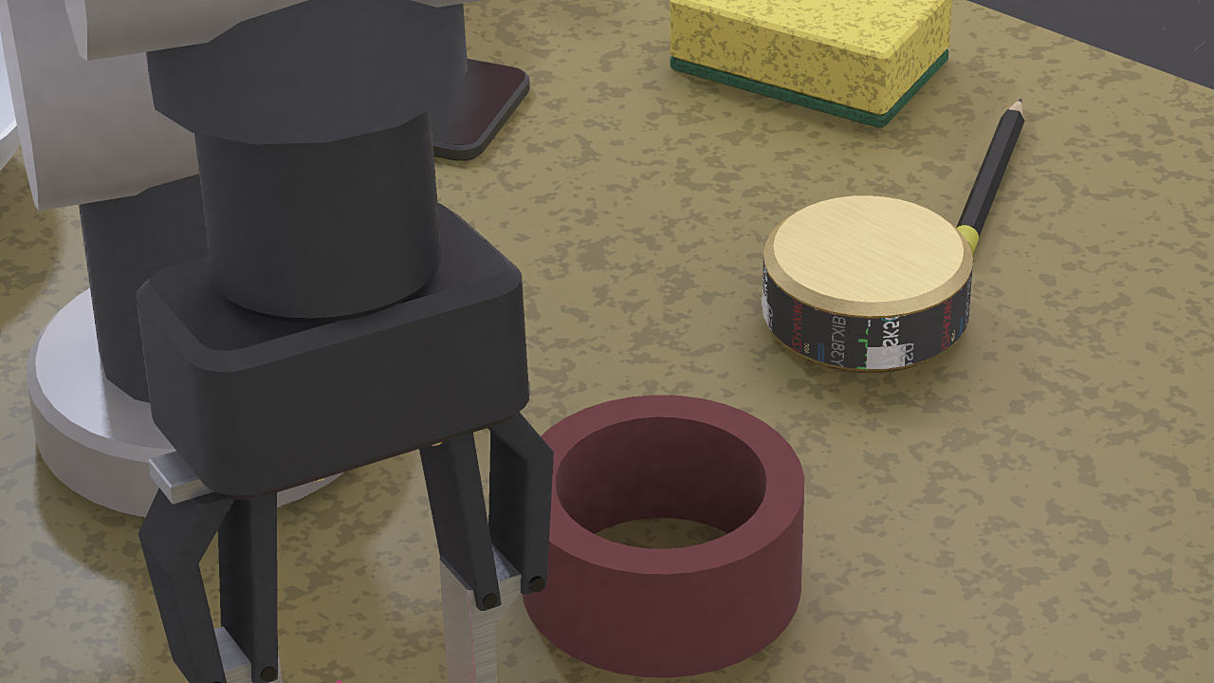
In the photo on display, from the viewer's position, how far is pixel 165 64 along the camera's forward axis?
739 mm

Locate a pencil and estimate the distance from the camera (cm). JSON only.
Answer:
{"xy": [990, 174], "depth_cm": 131.6}

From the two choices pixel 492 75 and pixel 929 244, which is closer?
pixel 929 244

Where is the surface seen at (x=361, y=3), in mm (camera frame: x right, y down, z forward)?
(-58, -81, 719)

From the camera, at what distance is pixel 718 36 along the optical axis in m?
1.385

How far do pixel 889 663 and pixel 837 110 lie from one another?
1.211 feet

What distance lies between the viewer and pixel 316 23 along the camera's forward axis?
0.717m

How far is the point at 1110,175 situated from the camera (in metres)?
1.332

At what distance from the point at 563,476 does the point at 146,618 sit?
0.527 feet

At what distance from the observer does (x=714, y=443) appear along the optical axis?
3.658 ft

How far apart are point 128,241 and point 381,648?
0.175 m

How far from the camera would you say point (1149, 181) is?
132.8cm

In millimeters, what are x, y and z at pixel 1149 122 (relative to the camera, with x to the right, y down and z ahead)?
(246, -99, 1367)

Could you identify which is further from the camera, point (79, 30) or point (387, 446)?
point (387, 446)

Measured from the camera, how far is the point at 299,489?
3.761 feet

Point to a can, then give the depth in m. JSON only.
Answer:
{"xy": [867, 284], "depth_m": 1.206}

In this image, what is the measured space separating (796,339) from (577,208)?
14.6cm

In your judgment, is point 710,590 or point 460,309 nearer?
point 460,309

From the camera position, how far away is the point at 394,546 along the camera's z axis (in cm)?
113.2
